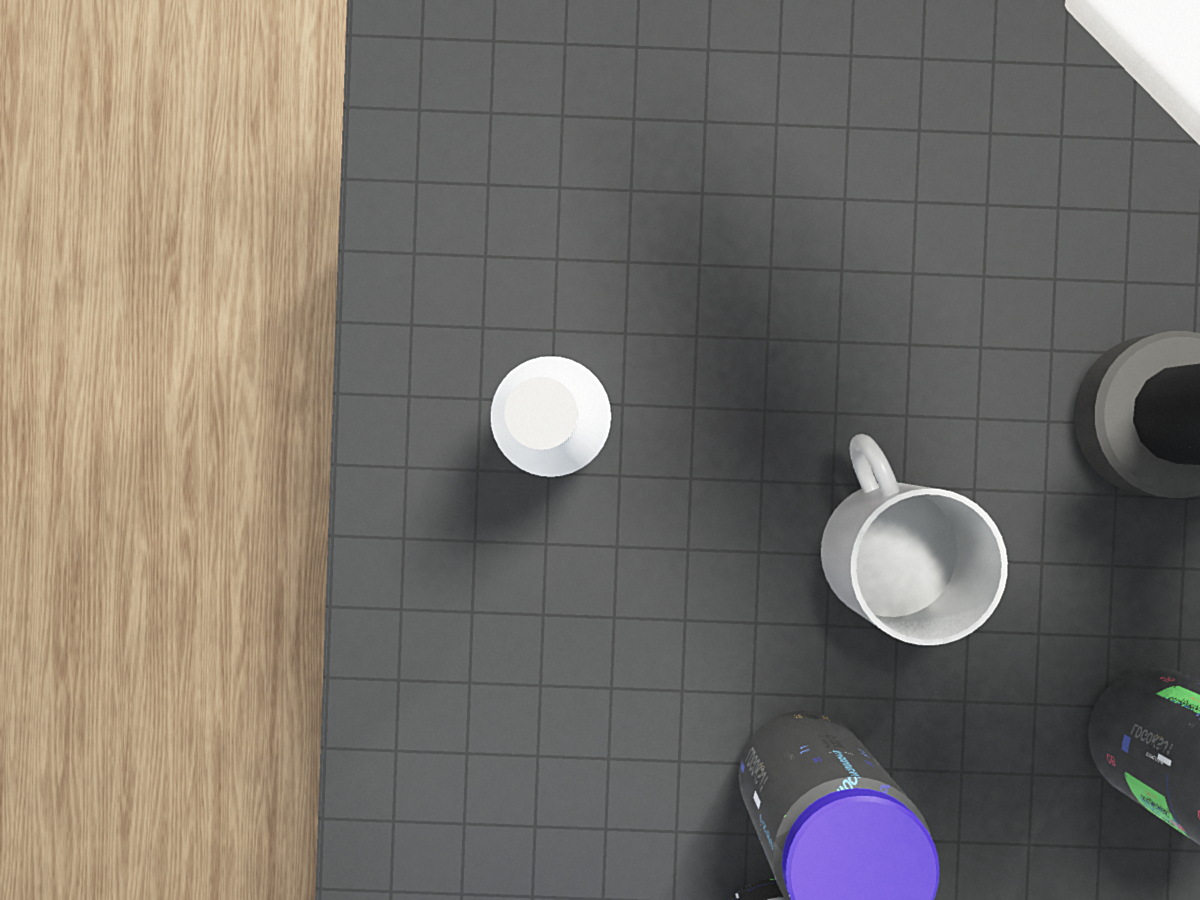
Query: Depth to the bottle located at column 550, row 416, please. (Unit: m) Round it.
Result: 0.43
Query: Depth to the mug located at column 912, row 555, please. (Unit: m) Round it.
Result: 0.66
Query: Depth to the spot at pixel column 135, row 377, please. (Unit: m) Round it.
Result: 1.52
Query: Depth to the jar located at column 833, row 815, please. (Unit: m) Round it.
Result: 0.51
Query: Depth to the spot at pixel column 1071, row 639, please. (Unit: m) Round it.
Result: 0.66
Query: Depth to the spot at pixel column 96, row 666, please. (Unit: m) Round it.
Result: 1.52
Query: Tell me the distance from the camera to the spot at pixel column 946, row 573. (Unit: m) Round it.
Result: 0.66
